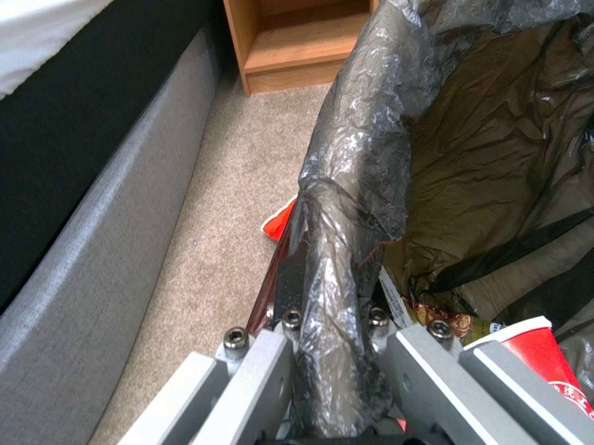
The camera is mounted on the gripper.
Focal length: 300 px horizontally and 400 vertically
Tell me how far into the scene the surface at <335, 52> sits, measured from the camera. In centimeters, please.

84 centimeters

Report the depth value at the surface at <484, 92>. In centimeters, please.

21 centimeters

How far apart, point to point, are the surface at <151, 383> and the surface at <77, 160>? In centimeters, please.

30 centimeters

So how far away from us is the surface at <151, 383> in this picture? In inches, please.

20 inches

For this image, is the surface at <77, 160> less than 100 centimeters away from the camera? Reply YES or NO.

YES

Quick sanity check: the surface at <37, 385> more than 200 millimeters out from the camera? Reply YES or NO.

YES

